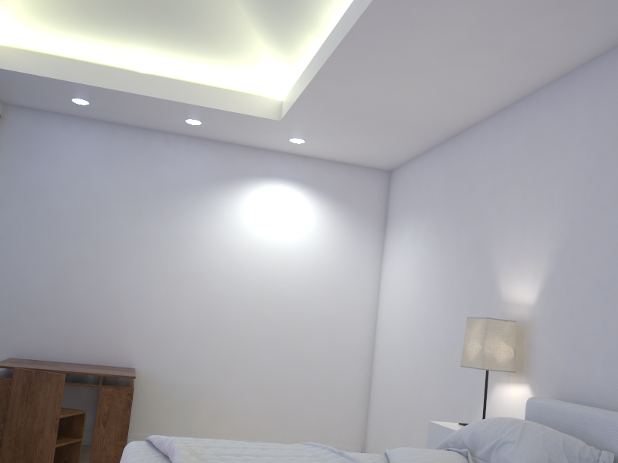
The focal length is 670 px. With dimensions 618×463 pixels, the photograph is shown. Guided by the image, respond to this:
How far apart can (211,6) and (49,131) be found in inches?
69.1

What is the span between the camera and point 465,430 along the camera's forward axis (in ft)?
9.85

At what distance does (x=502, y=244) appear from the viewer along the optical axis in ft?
12.9

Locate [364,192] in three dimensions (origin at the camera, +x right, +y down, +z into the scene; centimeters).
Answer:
(49, -34, 588)

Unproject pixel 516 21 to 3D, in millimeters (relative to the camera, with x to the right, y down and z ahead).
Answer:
(941, -952, 3073)

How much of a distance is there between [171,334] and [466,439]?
2.98 metres

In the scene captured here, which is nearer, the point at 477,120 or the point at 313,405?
the point at 477,120

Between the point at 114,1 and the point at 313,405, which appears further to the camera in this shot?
the point at 313,405

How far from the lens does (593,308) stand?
306 centimetres

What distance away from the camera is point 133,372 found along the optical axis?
189 inches

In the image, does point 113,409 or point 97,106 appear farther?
point 97,106

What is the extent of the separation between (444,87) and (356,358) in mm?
2629

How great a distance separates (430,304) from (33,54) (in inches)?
125

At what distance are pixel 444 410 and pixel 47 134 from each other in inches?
142

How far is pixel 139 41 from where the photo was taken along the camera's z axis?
4.62 meters

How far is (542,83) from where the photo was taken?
3722 millimetres

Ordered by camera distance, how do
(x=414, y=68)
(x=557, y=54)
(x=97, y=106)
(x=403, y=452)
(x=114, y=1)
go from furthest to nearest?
(x=97, y=106)
(x=114, y=1)
(x=414, y=68)
(x=557, y=54)
(x=403, y=452)

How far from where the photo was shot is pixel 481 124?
4.42 m

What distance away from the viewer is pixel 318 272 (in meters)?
5.69

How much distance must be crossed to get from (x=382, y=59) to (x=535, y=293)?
1494mm

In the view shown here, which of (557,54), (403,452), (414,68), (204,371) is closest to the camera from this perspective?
(403,452)

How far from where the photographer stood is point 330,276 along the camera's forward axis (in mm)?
5711

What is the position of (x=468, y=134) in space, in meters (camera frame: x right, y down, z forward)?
(1.08, -0.66, 4.58)
